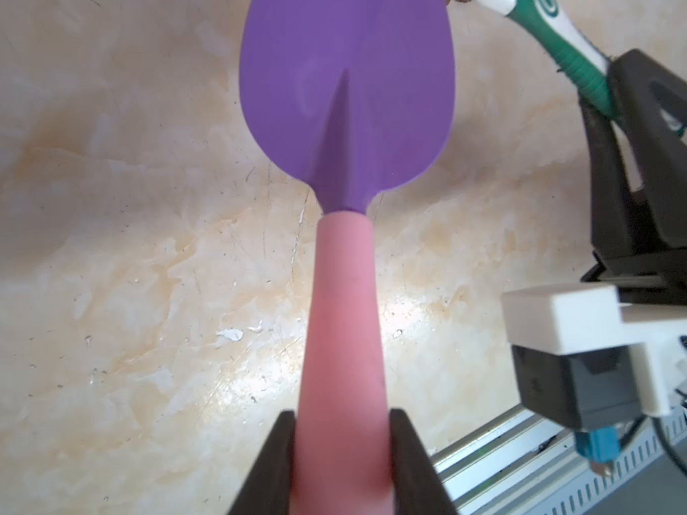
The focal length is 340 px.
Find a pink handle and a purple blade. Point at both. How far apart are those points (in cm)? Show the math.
Pink handle: at (342, 496), depth ~ 6.6 cm
Purple blade: at (346, 48), depth ~ 12.0 cm
Difference across the image ~ 11.0 cm
Depth difference = 12.0 - 6.6 = 5.4 cm
Straight-line distance = sqrt(difference across the image**2 + depth difference**2) = sqrt(11.0**2 + 5.4**2) = 12.3 cm
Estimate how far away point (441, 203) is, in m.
0.277
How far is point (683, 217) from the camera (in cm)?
13.6
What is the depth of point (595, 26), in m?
0.312
